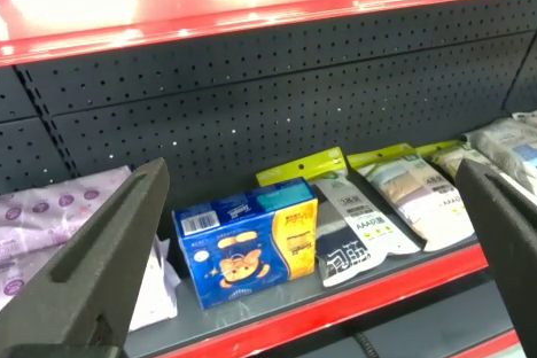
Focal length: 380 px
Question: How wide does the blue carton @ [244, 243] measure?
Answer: 15.7 cm

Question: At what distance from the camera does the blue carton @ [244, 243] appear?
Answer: 43.2 cm

